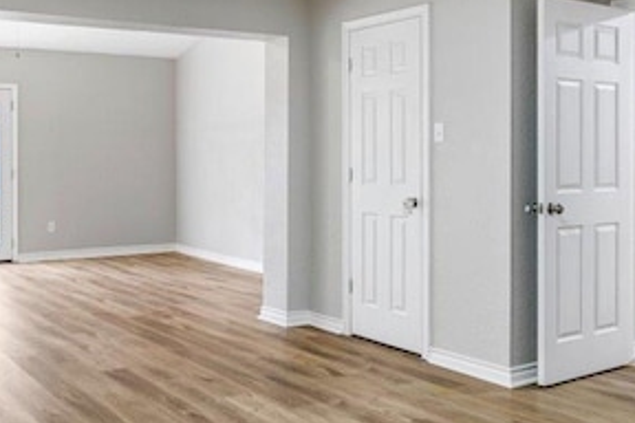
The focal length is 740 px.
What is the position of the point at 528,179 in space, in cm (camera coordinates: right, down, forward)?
(112, -19, 438)

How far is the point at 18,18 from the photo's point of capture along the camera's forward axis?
14.0 ft

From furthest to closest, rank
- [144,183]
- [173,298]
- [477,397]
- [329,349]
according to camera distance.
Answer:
[144,183], [173,298], [329,349], [477,397]

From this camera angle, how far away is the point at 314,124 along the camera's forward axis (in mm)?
5597

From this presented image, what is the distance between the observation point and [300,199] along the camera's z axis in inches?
220

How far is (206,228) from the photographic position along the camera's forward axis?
29.5 ft

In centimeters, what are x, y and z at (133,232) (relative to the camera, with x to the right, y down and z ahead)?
(-237, 28, 925)

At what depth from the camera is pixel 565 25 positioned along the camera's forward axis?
4.35m

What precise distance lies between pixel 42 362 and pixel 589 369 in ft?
10.4

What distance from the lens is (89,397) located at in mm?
3683

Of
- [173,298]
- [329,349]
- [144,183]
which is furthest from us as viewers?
[144,183]

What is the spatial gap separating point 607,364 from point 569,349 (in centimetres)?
40

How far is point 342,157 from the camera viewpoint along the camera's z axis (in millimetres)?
5345

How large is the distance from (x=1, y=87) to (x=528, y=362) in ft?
21.1

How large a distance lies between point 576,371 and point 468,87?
1705mm

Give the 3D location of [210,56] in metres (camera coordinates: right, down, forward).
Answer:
(-1.30, -1.89, 8.76)

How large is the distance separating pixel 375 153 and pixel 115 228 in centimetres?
498

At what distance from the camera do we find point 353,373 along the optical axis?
174 inches

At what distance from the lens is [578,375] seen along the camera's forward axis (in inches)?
181

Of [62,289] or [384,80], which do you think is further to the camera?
[62,289]

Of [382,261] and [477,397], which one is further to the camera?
[382,261]

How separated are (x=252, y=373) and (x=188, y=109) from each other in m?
5.63

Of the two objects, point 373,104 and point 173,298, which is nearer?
point 373,104
